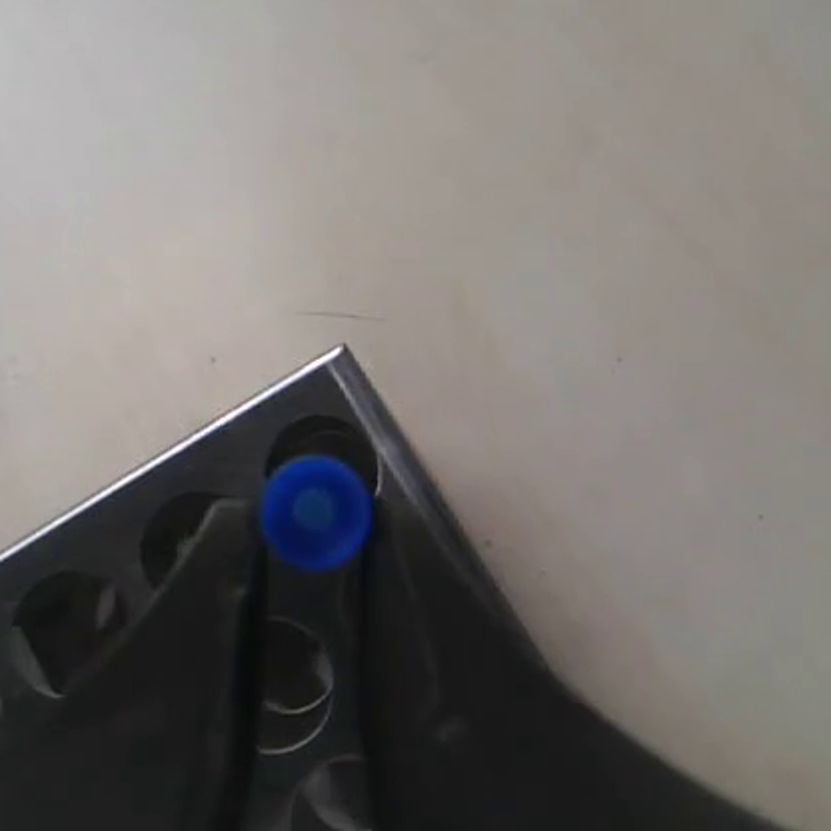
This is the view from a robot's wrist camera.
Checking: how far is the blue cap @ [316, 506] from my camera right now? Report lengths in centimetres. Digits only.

10

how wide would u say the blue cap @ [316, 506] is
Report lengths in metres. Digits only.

0.01

